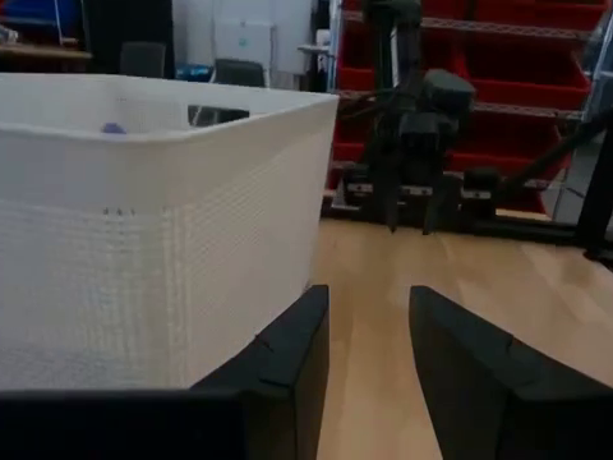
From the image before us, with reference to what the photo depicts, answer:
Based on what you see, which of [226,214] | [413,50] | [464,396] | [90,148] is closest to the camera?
[464,396]

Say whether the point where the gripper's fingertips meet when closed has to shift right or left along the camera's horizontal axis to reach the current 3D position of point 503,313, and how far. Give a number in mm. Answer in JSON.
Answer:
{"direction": "right", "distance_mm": 208}

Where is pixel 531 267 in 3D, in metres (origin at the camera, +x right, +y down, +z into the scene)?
(0.329, 0.055, 0.580)

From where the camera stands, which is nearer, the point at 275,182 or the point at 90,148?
the point at 90,148

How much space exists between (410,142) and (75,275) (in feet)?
1.30

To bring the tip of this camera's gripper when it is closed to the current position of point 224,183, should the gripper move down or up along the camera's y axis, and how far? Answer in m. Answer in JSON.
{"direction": "up", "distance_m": 0.041}

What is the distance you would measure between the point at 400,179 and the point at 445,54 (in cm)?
171.5

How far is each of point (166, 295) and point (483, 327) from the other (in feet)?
0.42

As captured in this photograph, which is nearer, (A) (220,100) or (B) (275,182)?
(B) (275,182)

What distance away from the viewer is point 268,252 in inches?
11.42

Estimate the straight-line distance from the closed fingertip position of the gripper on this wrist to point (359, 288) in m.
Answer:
0.39

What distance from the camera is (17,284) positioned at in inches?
6.72

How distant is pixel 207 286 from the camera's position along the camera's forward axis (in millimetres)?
196

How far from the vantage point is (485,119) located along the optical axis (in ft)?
6.39

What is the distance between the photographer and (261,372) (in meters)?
0.06

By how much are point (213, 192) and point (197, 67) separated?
4668mm

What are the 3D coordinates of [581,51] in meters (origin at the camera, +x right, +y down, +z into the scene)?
(1.228, -0.796, 1.754)

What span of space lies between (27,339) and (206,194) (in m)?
0.10

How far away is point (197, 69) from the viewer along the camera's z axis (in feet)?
14.44

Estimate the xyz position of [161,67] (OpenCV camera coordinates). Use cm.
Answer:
(-124.6, -140.7, 365.7)

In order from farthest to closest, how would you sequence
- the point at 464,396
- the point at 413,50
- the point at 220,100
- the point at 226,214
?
the point at 413,50 → the point at 220,100 → the point at 226,214 → the point at 464,396

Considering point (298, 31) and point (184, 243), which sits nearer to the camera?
point (184, 243)

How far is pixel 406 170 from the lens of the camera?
0.48 meters

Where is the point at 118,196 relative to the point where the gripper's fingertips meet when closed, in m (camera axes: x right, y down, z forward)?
(-0.081, -0.032, 0.035)

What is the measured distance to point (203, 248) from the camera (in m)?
0.18

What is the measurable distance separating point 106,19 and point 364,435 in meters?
4.43

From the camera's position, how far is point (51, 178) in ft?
0.48
